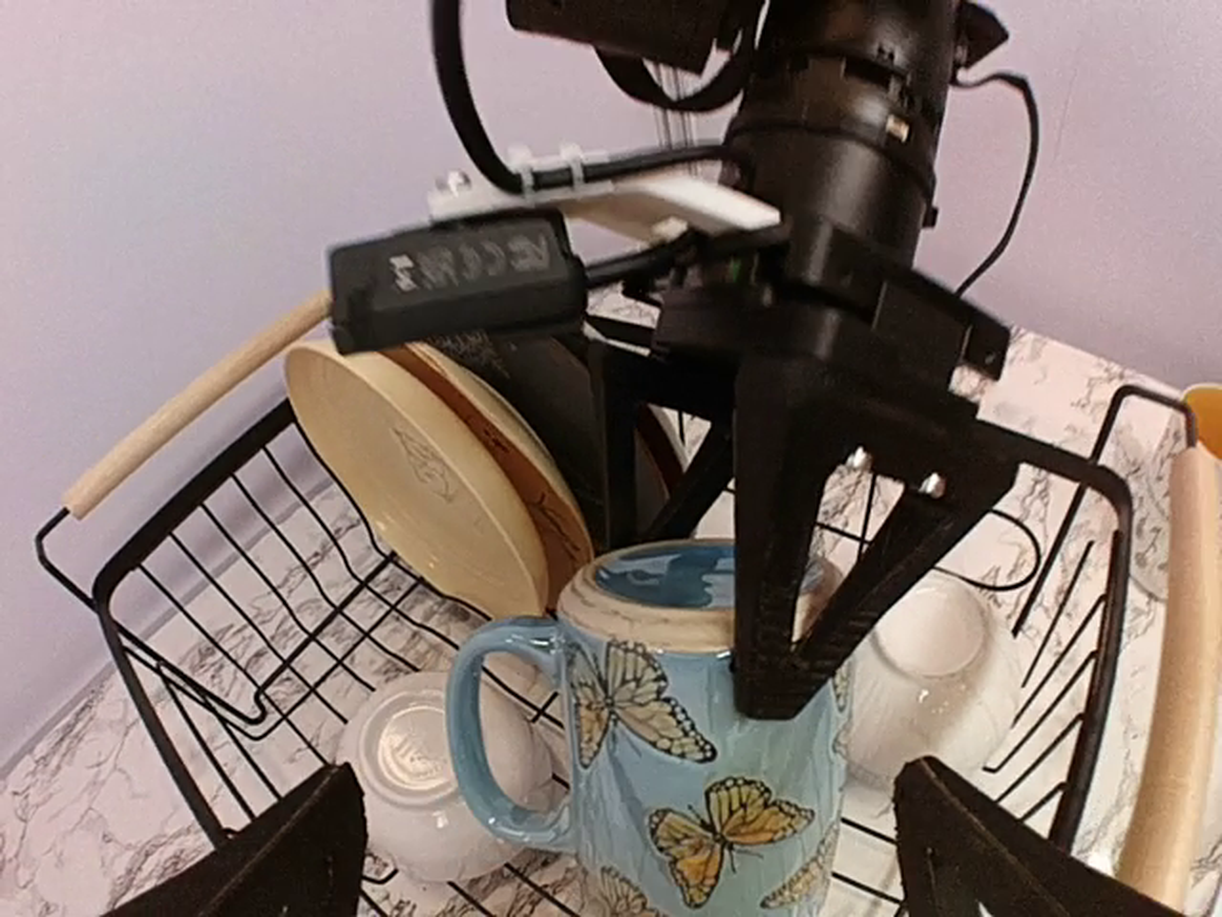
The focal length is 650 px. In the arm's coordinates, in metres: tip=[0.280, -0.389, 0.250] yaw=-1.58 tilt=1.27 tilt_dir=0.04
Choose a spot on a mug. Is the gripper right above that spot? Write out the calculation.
Mug: at (701, 810)
Spot straight below the gripper: (672, 895)
Offset right in the image ≈ 0.010 m
Offset up in the image ≈ 0.018 m
Image right, in the arm's axes = (cos(yaw), sin(yaw)) = (cos(-1.58), sin(-1.58)) = (-0.009, -1.000)
Image up, in the arm's axes = (-sin(yaw), cos(yaw)) = (1.000, -0.009)
Move = offset right · image right + offset up · image up = 0.010 · (-0.009, -1.000) + 0.018 · (1.000, -0.009) = (0.018, -0.010) m
New position = tip + move = (0.280, -0.389) + (0.018, -0.010) = (0.298, -0.399) m
Length of the move = √(0.018² + (-0.010)²) = 0.021 m
Lined up (within 0.02 m)? 0.021 ≥ 0.02, so no
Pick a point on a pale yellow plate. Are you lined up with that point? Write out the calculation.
Pale yellow plate: at (468, 396)
Spot straight below the gripper: (672, 895)
Offset right in the image ≈ -0.073 m
Offset up in the image ≈ 0.185 m
Image right, in the arm's axes = (cos(yaw), sin(yaw)) = (cos(-1.58), sin(-1.58)) = (-0.009, -1.000)
Image up, in the arm's axes = (-sin(yaw), cos(yaw)) = (1.000, -0.009)
Move = offset right · image right + offset up · image up = -0.073 · (-0.009, -1.000) + 0.185 · (1.000, -0.009) = (0.186, 0.071) m
New position = tip + move = (0.280, -0.389) + (0.186, 0.071) = (0.466, -0.318) m
Length of the move = √(0.186² + 0.071²) = 0.199 m
Lined up (within 0.02 m)? 0.199 ≥ 0.02, so no
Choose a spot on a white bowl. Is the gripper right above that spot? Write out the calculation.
White bowl: at (396, 749)
Spot straight below the gripper: (672, 895)
Offset right in the image ≈ -0.130 m
Offset up in the image ≈ 0.081 m
Image right, in the arm's axes = (cos(yaw), sin(yaw)) = (cos(-1.58), sin(-1.58)) = (-0.009, -1.000)
Image up, in the arm's axes = (-sin(yaw), cos(yaw)) = (1.000, -0.009)
Move = offset right · image right + offset up · image up = -0.130 · (-0.009, -1.000) + 0.081 · (1.000, -0.009) = (0.082, 0.129) m
New position = tip + move = (0.280, -0.389) + (0.082, 0.129) = (0.362, -0.260) m
Length of the move = √(0.082² + 0.129²) = 0.153 m
Lined up (within 0.02 m)? 0.153 ≥ 0.02, so no
